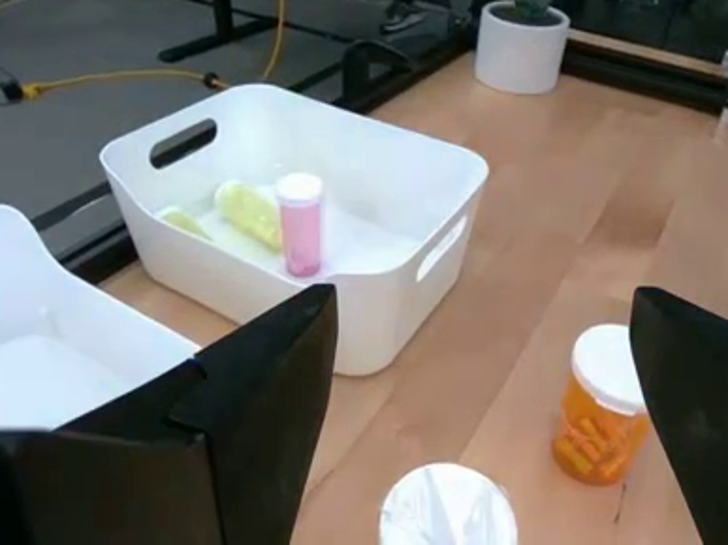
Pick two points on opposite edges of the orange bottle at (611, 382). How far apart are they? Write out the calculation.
Real size ≈ 7.7 cm
Opposite edges: (590, 484), (623, 326)
Size in the image = sqrt((623 - 590)^2 + (484 - 326)^2) = 161 px
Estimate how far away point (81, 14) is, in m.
3.16
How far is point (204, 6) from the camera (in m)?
3.42
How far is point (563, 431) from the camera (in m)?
0.28
